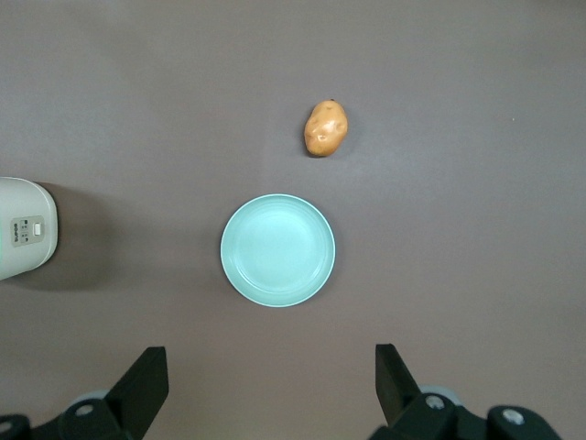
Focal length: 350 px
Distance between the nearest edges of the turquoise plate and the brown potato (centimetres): 7.7 cm
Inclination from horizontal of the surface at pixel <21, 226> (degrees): 87°
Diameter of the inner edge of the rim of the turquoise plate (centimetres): 18.3 cm
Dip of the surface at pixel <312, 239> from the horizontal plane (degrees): 6°
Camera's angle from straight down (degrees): 5°
